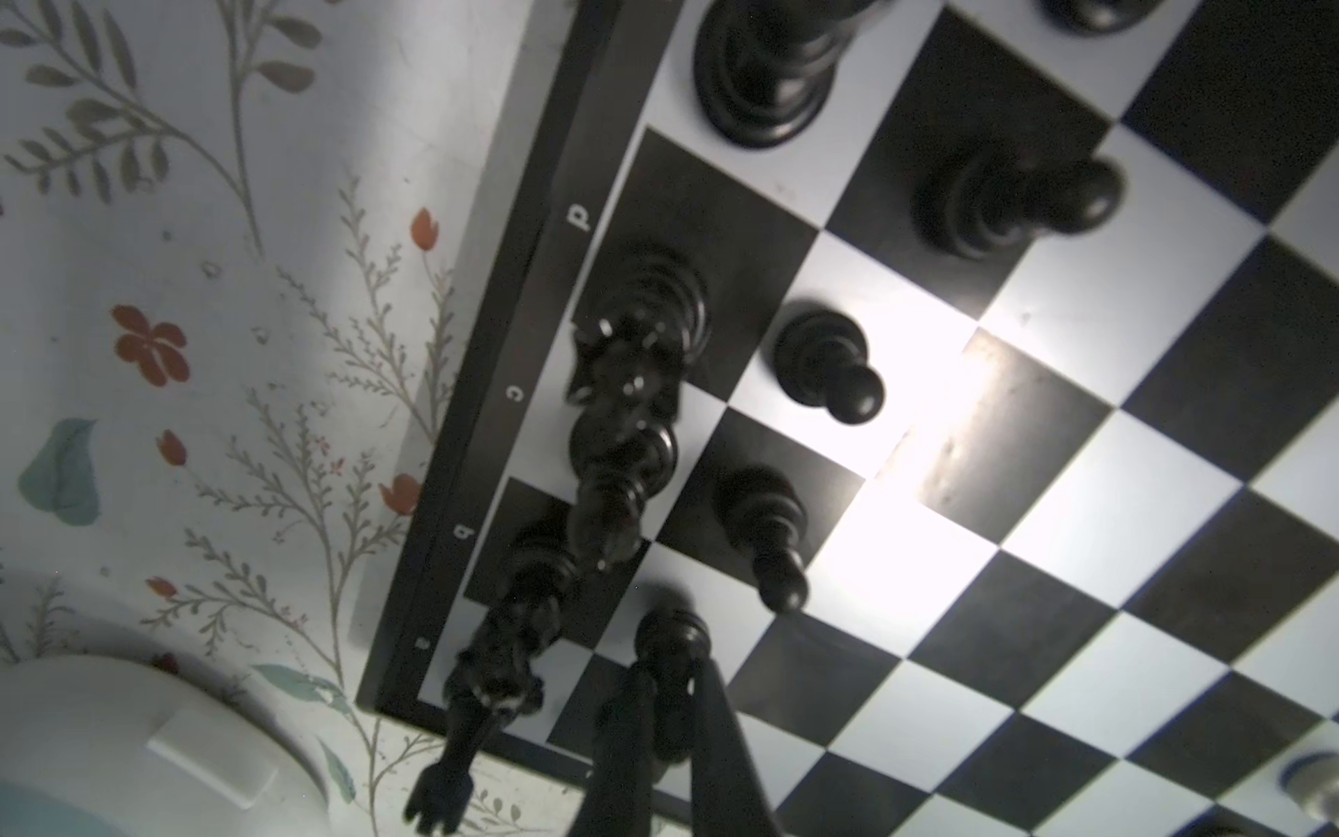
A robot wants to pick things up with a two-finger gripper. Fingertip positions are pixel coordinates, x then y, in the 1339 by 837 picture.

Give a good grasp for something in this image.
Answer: [[752, 442], [906, 282]]

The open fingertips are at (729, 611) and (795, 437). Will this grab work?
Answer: Yes

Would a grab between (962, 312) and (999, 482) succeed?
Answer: No

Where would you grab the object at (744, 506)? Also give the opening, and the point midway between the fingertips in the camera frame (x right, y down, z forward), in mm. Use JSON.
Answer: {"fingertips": [[669, 550], [865, 499]], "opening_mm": 38, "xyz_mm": [18, 19, 89]}

